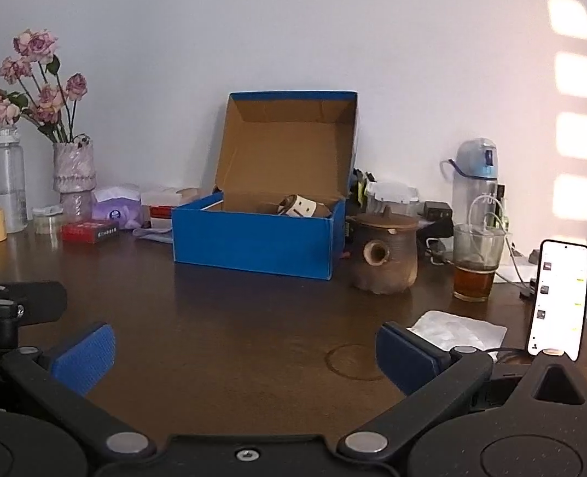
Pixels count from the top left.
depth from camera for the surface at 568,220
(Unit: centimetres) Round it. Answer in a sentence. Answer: From the lens, the surface at 568,220 is about 86 cm away.
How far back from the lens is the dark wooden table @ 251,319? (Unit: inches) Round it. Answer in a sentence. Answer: The dark wooden table @ 251,319 lies at roughly 20 in from the camera.
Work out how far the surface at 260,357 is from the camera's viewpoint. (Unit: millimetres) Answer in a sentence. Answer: The distance from the camera to the surface at 260,357 is 427 mm.
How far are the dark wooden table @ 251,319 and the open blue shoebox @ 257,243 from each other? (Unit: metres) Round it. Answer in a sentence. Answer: The direct distance between the dark wooden table @ 251,319 and the open blue shoebox @ 257,243 works out to 0.19 m.
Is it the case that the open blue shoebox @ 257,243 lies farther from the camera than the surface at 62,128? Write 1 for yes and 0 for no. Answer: 0
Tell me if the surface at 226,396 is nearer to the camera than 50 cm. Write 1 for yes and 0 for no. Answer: 1
